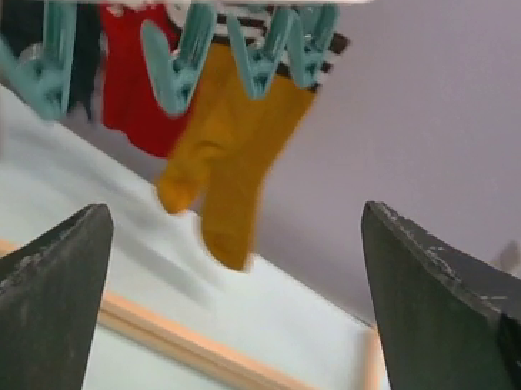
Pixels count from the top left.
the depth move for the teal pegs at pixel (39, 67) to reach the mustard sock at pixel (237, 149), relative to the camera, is farther
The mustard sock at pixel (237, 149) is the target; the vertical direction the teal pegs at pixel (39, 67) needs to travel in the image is down.
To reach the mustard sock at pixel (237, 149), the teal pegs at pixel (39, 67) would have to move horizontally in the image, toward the right.
